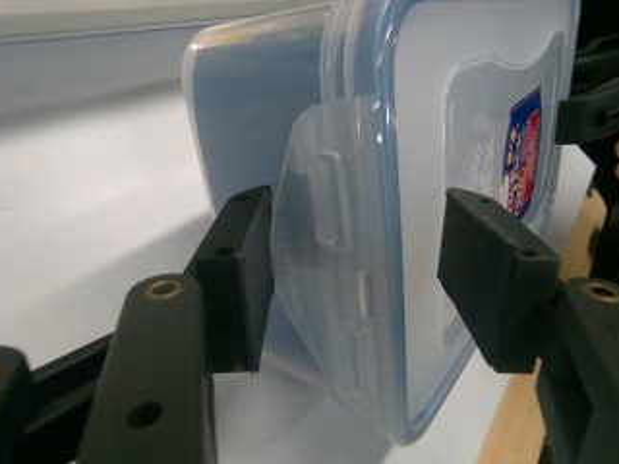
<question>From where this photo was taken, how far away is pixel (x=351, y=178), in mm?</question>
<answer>99 mm</answer>
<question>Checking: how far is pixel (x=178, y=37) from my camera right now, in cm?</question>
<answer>22.9 cm</answer>
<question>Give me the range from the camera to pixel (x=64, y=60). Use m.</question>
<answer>0.186 m</answer>
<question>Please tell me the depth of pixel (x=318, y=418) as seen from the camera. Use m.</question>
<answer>0.159 m</answer>
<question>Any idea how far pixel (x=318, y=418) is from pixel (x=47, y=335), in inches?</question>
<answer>3.8 in</answer>
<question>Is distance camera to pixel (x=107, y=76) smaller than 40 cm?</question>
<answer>yes</answer>
